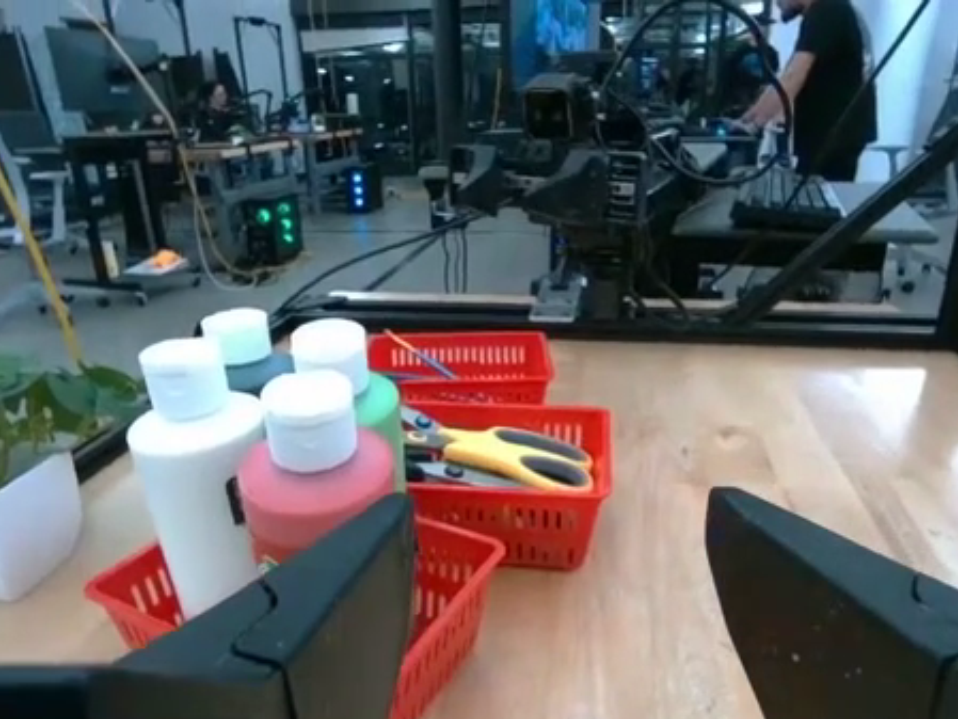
TCP vertical move in camera frame for the red tray located at (459,555): down
tool tip to the red tray located at (459,555) along axis (millimeters): 183
the red tray located at (459,555) horizontal side vs hand: left
